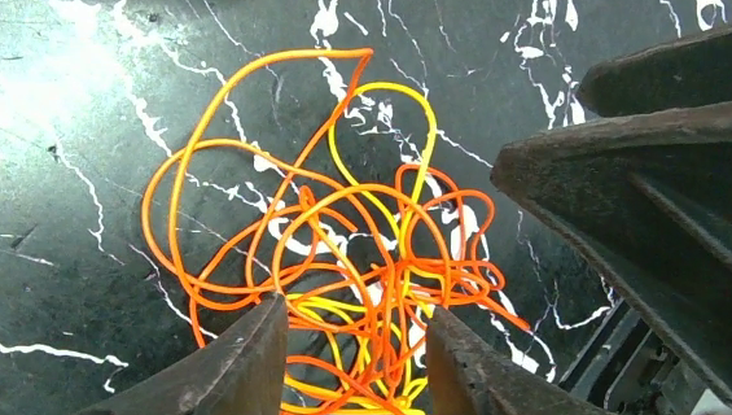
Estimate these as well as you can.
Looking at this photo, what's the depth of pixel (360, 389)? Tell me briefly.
It's 202 mm away.
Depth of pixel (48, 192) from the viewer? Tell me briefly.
That's 162 mm.
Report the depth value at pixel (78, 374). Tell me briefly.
Around 164 mm.
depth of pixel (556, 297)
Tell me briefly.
269 mm or so.
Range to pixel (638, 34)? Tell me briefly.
I'd estimate 296 mm.
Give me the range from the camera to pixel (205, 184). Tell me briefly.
Maybe 185 mm.
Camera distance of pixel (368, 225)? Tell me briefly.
Roughly 212 mm from the viewpoint.
